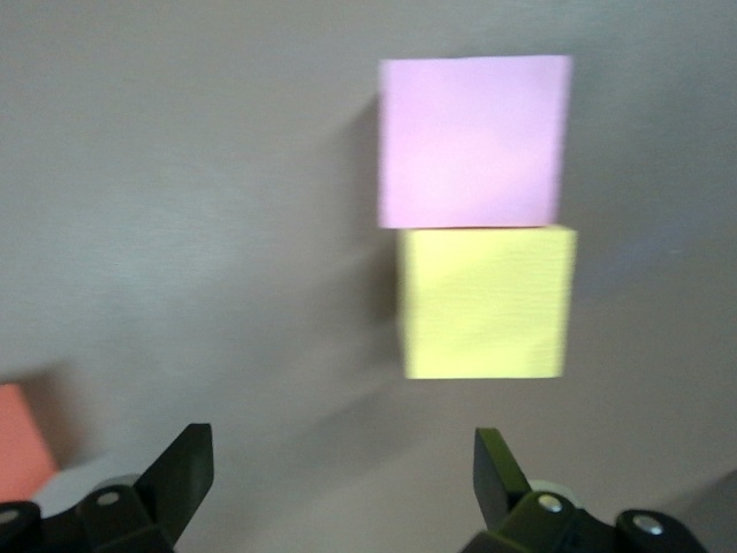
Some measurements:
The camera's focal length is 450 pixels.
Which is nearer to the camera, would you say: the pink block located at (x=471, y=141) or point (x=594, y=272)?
pink block located at (x=471, y=141)
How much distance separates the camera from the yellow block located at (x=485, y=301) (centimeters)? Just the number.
17.0
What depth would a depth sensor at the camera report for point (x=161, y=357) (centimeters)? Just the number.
24.8
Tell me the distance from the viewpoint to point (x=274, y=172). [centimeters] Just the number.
22.1
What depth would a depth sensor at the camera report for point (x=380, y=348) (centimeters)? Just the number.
24.4
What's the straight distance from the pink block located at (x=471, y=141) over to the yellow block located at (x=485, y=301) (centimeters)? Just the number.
5.9
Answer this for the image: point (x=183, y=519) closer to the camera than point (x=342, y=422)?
Yes
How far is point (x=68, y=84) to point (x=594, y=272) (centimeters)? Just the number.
27.7
